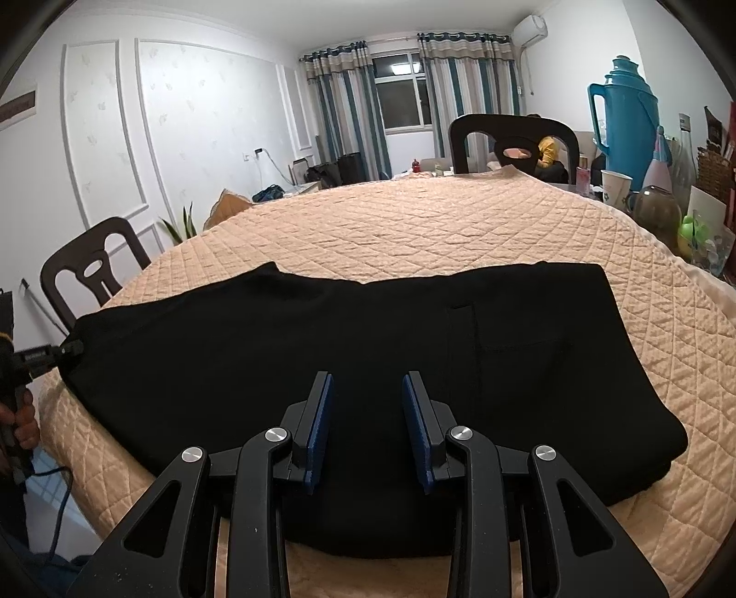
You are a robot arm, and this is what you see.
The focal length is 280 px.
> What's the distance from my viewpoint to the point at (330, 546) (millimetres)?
82 millimetres
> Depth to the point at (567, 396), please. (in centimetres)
10.5 centimetres
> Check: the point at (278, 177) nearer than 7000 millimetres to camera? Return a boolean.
true
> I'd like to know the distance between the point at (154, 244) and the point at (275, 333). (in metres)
1.779 metres
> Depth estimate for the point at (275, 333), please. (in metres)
0.202 metres
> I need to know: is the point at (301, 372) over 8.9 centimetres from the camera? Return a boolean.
true
